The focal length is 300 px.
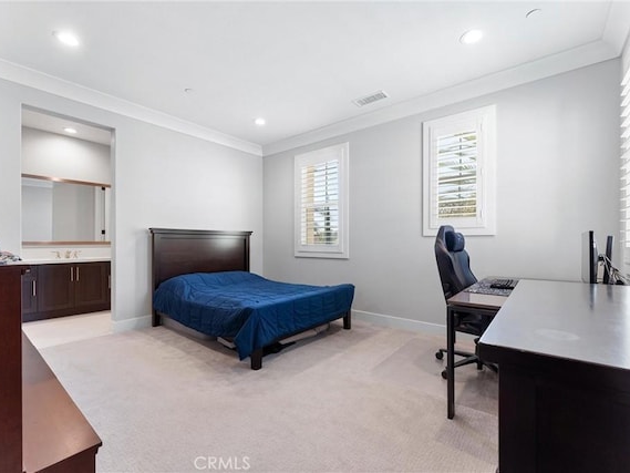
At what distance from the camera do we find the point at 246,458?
151 centimetres

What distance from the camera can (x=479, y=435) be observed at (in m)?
1.64

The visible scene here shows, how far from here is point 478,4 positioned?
207 cm

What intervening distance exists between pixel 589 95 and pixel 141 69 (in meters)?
4.09

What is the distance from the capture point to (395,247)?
3711mm

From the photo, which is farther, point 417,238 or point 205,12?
point 417,238

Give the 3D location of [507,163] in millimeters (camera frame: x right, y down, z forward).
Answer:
(1916, -726, 2916)

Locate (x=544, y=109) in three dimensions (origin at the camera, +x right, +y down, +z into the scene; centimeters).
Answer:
(215, -119, 274)

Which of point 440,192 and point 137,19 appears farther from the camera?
point 440,192

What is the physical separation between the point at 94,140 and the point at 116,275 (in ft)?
8.75

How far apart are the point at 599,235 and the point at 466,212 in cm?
108

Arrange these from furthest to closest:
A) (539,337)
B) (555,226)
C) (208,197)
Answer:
1. (208,197)
2. (555,226)
3. (539,337)

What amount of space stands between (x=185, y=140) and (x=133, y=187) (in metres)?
1.01

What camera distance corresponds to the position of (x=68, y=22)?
231 cm

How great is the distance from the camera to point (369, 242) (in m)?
3.96

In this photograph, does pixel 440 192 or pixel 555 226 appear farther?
pixel 440 192

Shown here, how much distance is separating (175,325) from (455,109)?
13.6 ft

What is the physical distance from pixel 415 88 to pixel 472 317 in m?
2.44

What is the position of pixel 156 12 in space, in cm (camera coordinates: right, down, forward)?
(-115, -162, 219)

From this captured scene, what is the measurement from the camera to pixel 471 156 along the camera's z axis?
311 cm

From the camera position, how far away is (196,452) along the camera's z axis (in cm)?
155

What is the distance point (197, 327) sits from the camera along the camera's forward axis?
115 inches

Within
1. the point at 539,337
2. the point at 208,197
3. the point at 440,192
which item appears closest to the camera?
the point at 539,337
